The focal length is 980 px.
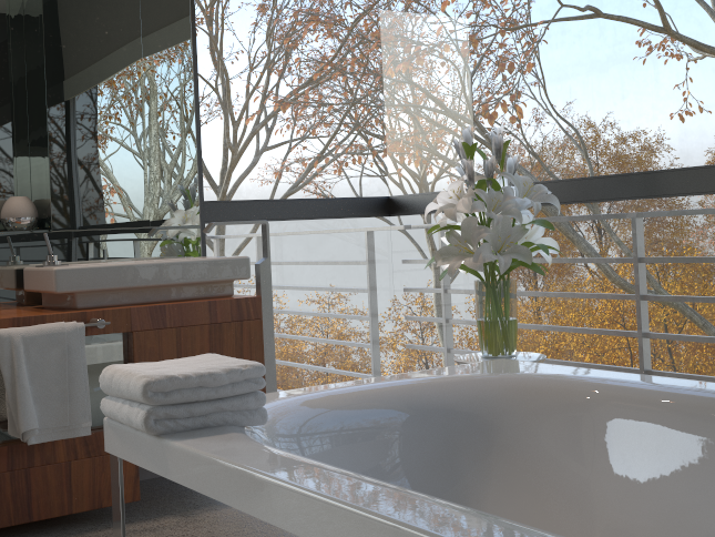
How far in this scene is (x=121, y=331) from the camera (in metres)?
3.29

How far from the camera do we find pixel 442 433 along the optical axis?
2.71 meters

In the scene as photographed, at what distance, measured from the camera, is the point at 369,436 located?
2606 mm

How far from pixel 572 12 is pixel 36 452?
403 cm

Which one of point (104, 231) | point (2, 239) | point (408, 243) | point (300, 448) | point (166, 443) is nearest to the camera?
point (166, 443)

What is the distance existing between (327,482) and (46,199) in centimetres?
233

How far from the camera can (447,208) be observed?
3308 millimetres

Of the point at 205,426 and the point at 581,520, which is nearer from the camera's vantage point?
the point at 205,426

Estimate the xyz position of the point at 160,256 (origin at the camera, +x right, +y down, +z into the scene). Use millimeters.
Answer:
(-783, -46, 3866)

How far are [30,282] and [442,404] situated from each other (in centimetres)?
158

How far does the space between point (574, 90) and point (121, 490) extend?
4.16 meters

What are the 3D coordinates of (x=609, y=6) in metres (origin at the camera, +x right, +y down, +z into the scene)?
(1.42, -1.48, 5.57)

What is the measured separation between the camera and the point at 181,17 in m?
3.91

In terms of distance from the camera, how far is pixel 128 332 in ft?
11.0

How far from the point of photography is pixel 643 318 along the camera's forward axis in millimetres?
7091

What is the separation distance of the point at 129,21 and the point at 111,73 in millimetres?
225

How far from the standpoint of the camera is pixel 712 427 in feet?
7.65

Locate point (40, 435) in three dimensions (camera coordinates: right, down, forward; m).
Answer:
(-0.99, 0.52, 3.04)

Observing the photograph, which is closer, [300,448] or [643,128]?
[300,448]

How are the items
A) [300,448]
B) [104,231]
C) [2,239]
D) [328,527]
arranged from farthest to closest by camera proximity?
[104,231]
[2,239]
[300,448]
[328,527]

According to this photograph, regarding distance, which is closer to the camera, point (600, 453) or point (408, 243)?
point (600, 453)

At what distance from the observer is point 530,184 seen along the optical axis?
130 inches

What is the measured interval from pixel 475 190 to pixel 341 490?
5.80 ft
